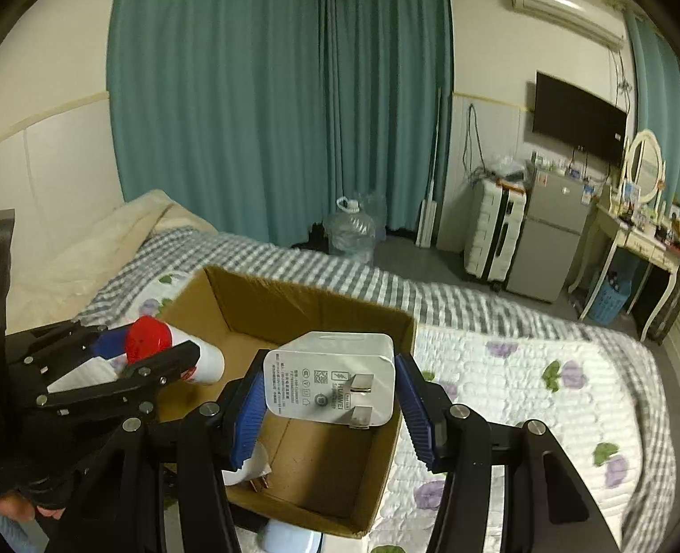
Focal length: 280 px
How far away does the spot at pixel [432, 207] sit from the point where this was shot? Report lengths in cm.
189.9 cm
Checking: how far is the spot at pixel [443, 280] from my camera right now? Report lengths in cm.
166.9 cm
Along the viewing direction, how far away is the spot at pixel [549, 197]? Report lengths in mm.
1134 mm
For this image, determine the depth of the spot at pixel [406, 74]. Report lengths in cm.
149.9 cm
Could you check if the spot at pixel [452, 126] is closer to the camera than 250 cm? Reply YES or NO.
YES
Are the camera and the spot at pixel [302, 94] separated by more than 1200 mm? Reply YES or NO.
YES
